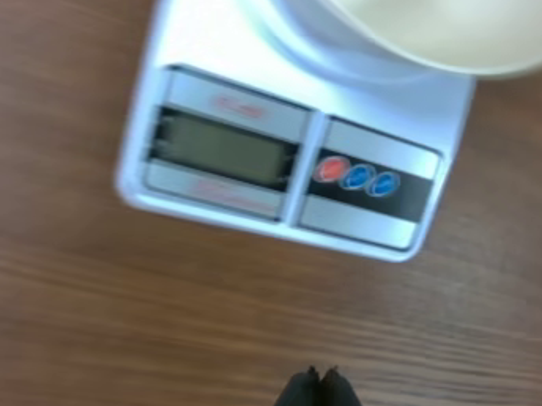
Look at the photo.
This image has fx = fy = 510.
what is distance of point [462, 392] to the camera roughly 30.6 cm
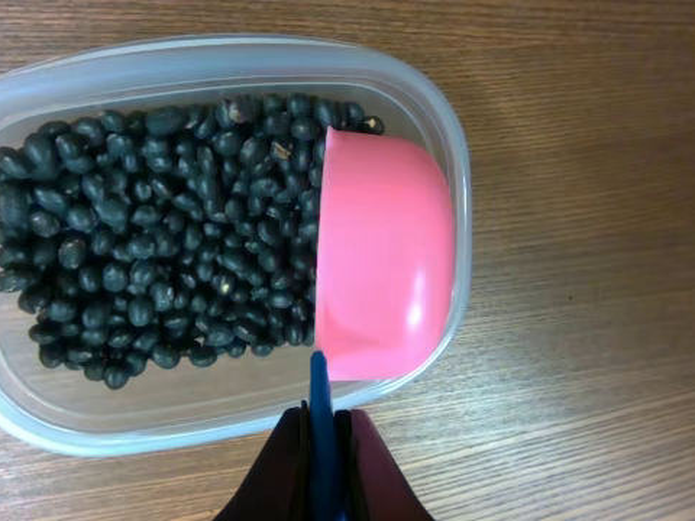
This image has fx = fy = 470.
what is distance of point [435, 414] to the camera roughly 27.2 cm
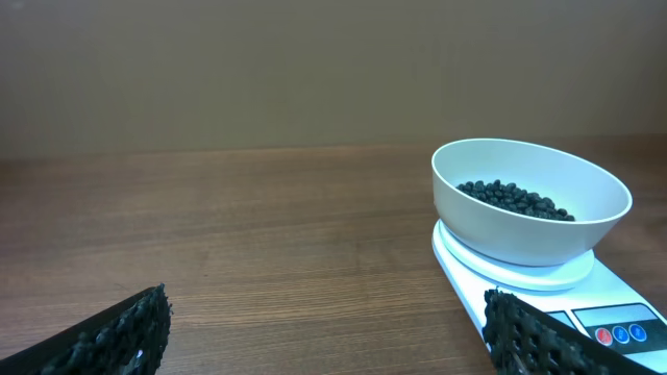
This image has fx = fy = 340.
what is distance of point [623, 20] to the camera roughly 57.0 cm
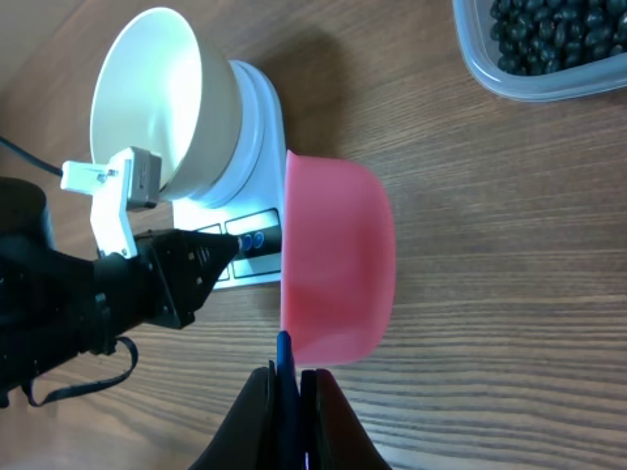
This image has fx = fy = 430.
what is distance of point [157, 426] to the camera roughly 49.2 cm
